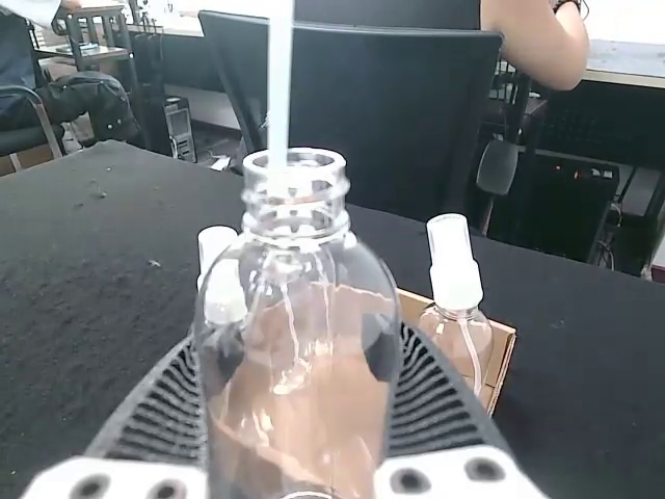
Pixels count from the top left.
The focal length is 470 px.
What's the camera's distance to the spot at <532, 461>?

10.7 in

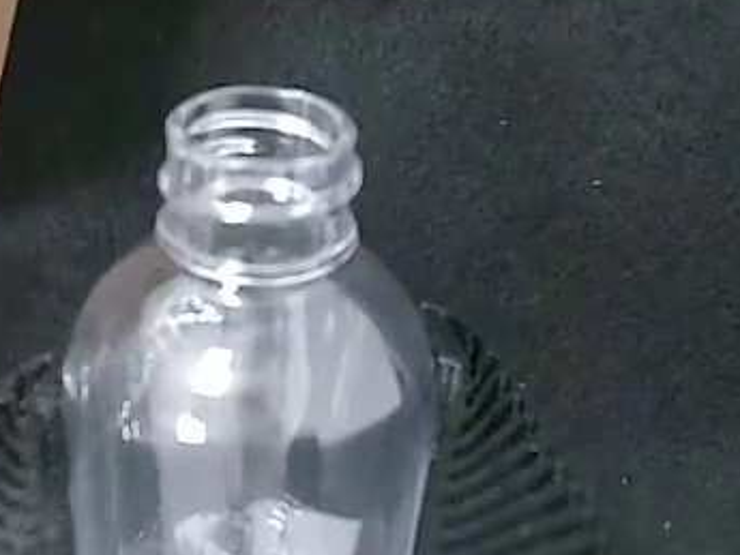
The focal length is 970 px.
What's the camera's distance to the spot at <243, 307>?

4.4 in

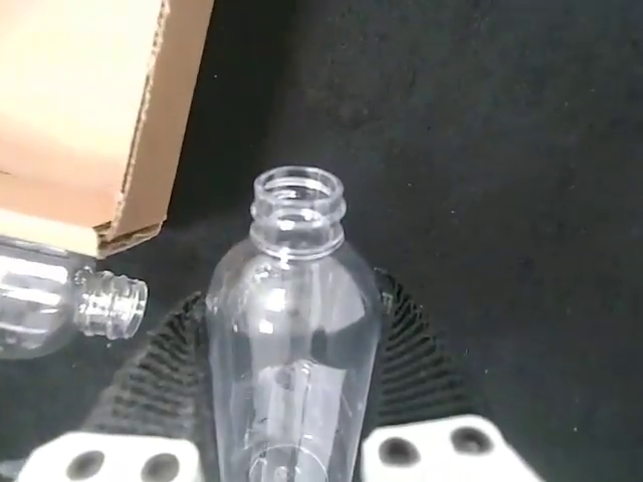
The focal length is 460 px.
What's the camera's distance to the spot at <481, 375>?

6.8 in

